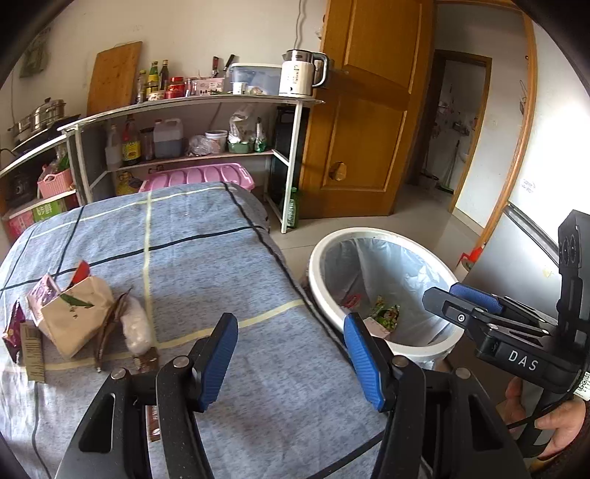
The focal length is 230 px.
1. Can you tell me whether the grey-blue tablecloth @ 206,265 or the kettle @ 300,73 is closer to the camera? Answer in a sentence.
Weighing the grey-blue tablecloth @ 206,265 against the kettle @ 300,73 for camera distance, the nearer is the grey-blue tablecloth.
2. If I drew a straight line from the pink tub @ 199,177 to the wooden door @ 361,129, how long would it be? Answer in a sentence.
The direct distance between the pink tub @ 199,177 and the wooden door @ 361,129 works out to 0.940 m.
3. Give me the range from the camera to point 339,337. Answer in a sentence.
Relative to the camera, point 339,337 sits at a depth of 0.216 m.
